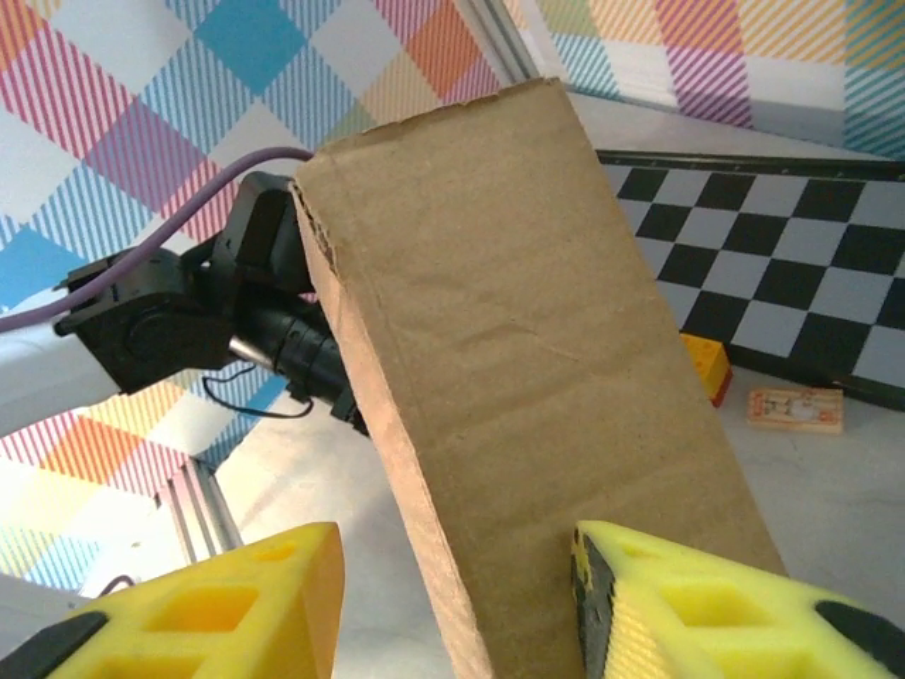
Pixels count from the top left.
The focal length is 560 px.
Input: From the wrist camera's view, which side of the small printed block located at 774,409 faces away from the gripper: right or left?
Output: Right
Input: To tow the small printed block located at 774,409 toward the nearer side edge of the picture, do you pull it right?
Output: Yes
